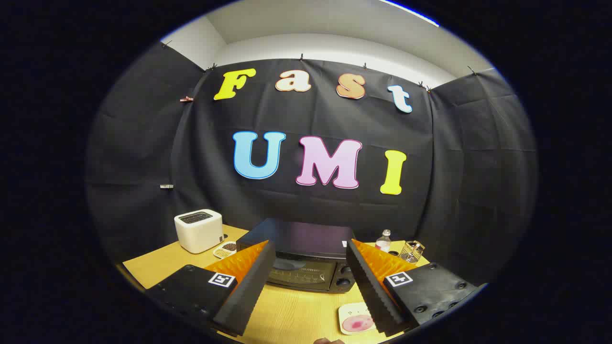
Operator: Is it the boxy black oven near [306, 258] or the surface at [432, 219] that's closer to the camera?
Robot: the boxy black oven near [306, 258]
Operator: Estimate how far from the lens the surface at [405, 235] is. Round it.
Robot: 35 inches
Operator: Is the distance from the camera to the surface at [405, 248] greater than the distance to the surface at [202, 146]?
Robot: no
Operator: Depth to the surface at [300, 86], please. Round it.
Robot: 35 inches
Operator: Depth of the surface at [354, 118] from the viewer? Round it.
Robot: 35 inches
Operator: How far do you reckon the surface at [432, 219] is from the boxy black oven near [306, 258]? Round it.
Robot: 41 inches
Operator: Determine the distance from the surface at [354, 118] to the surface at [413, 269]. Round it.
Robot: 39 inches
